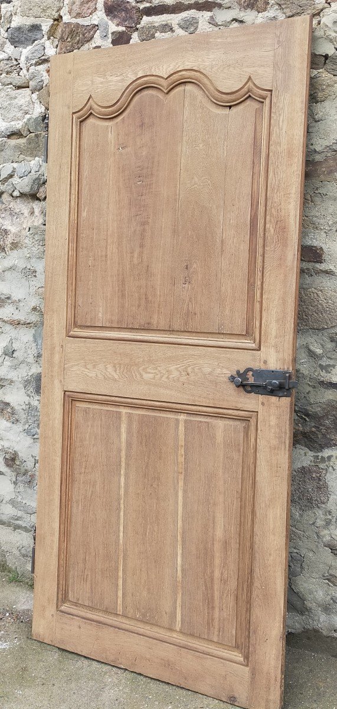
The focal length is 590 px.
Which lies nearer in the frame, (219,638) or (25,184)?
(219,638)

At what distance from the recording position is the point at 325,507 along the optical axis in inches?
92.1

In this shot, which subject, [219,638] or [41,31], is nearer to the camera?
[219,638]

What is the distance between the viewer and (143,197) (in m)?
2.25

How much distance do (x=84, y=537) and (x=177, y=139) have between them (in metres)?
1.61

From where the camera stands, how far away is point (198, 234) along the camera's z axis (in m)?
2.17

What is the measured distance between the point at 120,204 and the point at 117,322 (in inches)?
18.1

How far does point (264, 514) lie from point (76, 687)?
97cm

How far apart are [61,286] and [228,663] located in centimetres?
158

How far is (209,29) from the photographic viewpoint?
2.34m

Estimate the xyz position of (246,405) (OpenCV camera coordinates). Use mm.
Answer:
(279, 181, 2100)

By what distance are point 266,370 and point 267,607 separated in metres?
0.84

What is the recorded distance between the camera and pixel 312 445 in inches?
92.4

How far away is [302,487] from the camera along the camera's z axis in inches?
93.2

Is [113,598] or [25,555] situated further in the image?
[25,555]

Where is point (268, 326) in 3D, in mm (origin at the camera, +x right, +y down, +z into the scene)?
(354, -99, 2066)

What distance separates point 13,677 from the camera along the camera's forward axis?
2244 millimetres

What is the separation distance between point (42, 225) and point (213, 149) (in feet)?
3.23

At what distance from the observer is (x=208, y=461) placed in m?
2.17

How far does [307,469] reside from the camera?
236cm

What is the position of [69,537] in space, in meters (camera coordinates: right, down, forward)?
(-0.41, 0.76, 2.43)
